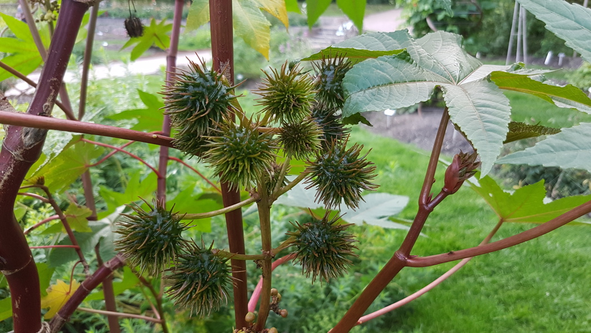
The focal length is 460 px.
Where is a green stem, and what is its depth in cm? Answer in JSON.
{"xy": [220, 211], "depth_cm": 18.4}
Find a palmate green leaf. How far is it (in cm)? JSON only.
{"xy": [422, 81], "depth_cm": 21.8}
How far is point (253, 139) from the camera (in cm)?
17.3
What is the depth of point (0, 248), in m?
0.212
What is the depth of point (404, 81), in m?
0.213
